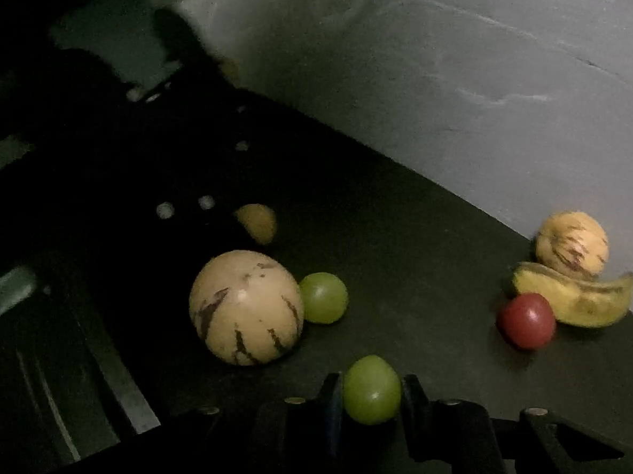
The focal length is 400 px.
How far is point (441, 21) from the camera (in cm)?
26.1
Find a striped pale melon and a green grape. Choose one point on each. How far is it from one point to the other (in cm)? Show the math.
Striped pale melon: pixel (244, 298), depth ≈ 16.0 cm
Green grape: pixel (372, 392), depth ≈ 15.0 cm
Gap in the image plane ≈ 6.4 cm
Depth gap = 16.0 − 15.0 = 1.0 cm
Straight-line distance = √(gap in the image plane² + depth gap²) = √(6.4² + 1.0²) = 6.5 cm
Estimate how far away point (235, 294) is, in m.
0.159
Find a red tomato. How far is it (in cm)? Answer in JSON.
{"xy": [526, 322], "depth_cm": 21.7}
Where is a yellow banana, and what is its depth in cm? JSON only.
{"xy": [579, 303], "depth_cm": 23.5}
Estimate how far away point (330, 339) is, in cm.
21.3
